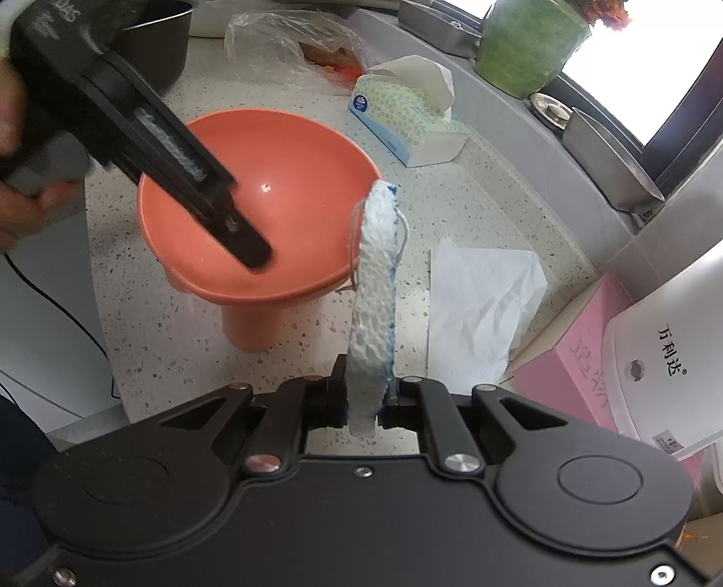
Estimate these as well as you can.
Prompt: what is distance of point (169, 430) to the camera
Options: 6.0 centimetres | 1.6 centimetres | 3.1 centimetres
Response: 6.0 centimetres

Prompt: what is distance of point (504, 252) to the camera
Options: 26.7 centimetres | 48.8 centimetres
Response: 26.7 centimetres

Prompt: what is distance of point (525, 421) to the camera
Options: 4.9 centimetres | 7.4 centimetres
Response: 7.4 centimetres

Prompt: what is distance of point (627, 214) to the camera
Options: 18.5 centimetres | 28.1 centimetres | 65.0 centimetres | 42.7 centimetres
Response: 28.1 centimetres

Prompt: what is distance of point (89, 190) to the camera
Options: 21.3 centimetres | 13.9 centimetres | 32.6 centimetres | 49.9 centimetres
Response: 21.3 centimetres

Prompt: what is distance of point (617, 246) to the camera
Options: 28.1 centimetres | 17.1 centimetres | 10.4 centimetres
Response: 28.1 centimetres

